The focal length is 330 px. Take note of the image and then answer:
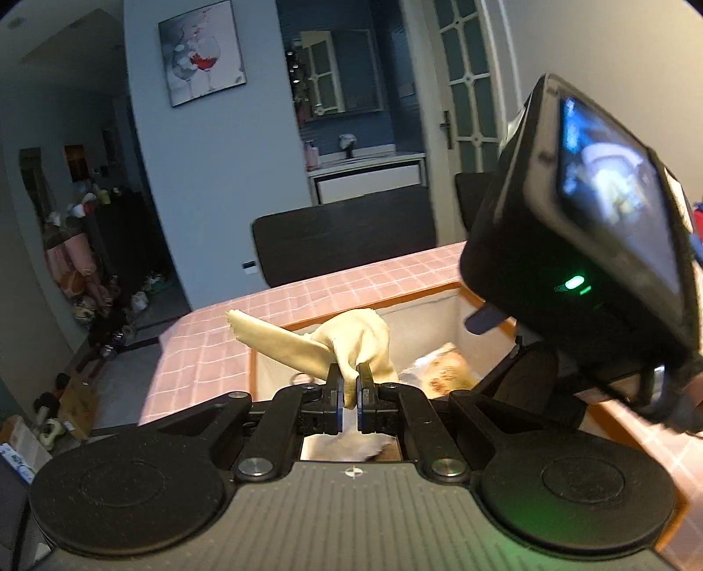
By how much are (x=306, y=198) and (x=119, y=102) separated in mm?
2839

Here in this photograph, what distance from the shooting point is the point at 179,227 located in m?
1.723

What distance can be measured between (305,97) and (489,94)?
4.271ft

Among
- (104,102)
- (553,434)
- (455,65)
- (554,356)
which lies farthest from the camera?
(104,102)

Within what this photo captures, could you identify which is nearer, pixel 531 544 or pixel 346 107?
pixel 531 544

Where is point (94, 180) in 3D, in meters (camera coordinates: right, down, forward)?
(-2.556, -1.104, 2.315)

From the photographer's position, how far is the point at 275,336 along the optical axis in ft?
0.551

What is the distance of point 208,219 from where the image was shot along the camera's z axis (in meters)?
1.756

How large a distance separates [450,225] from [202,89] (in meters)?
1.767

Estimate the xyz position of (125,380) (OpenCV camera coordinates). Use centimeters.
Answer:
(-143.6, 54.2, 163.5)

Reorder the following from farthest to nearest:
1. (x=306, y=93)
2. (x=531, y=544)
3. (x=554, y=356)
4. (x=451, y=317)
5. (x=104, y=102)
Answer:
(x=104, y=102)
(x=306, y=93)
(x=451, y=317)
(x=554, y=356)
(x=531, y=544)

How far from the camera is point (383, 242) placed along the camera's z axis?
0.736 metres

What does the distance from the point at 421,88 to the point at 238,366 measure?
1.967m

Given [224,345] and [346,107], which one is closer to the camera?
[224,345]

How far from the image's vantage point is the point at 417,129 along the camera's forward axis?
197.5cm

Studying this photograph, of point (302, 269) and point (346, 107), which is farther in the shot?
point (346, 107)

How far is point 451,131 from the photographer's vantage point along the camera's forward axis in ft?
5.918

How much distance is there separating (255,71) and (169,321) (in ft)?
6.141

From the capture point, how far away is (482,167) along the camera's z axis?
5.371ft

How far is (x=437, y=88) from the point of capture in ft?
5.662

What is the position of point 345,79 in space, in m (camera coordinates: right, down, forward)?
(-0.072, -1.584, 2.066)

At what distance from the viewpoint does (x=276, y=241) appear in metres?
0.689
